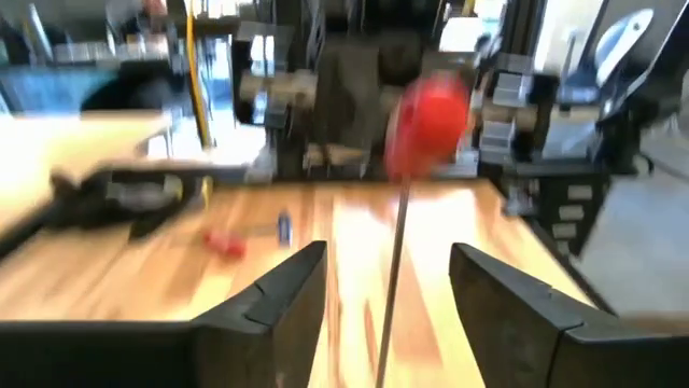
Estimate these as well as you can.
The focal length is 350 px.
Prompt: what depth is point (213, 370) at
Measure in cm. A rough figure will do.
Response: 4cm

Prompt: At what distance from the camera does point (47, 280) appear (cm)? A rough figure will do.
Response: 43cm

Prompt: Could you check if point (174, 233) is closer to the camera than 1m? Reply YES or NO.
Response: YES

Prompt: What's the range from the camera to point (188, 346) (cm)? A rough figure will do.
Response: 4cm

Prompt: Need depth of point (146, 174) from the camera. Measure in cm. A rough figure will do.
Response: 66cm

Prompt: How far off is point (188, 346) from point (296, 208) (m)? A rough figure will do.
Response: 0.54m

